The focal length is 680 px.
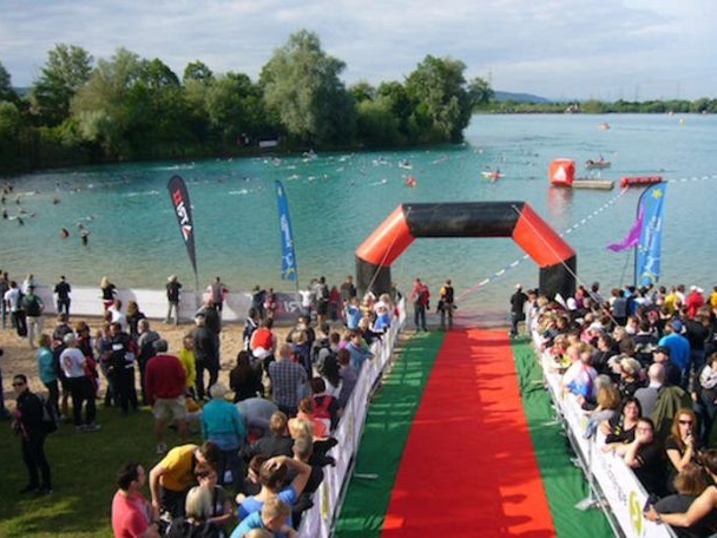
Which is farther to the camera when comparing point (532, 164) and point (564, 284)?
point (532, 164)

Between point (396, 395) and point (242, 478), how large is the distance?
425 centimetres

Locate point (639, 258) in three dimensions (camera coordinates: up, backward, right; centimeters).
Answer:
(23, -1567, 647)

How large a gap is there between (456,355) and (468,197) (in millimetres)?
32901

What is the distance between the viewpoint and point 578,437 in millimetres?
7852

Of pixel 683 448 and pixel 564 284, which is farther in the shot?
pixel 564 284

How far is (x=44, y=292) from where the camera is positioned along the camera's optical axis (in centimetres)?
1751

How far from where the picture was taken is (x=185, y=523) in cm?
504

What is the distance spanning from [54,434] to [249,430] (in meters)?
3.89

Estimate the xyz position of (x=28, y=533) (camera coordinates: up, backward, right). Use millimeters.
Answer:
(-2685, -6827, -3344)

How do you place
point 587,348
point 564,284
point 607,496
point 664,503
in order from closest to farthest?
point 664,503, point 607,496, point 587,348, point 564,284

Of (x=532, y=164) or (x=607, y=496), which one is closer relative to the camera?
(x=607, y=496)

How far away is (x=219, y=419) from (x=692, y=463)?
14.0 feet

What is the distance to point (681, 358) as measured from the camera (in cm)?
956

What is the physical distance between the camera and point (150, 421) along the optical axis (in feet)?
32.2

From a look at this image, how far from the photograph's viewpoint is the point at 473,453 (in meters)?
8.48

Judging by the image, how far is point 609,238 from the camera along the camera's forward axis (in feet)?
101

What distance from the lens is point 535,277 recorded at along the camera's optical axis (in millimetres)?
23279

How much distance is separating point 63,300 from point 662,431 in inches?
546

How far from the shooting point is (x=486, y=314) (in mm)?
16931

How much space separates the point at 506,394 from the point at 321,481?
5.39 meters

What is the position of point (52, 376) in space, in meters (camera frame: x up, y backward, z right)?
(-1.47, -9.18, -4.17)

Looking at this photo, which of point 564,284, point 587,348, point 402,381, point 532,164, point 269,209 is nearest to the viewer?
point 587,348
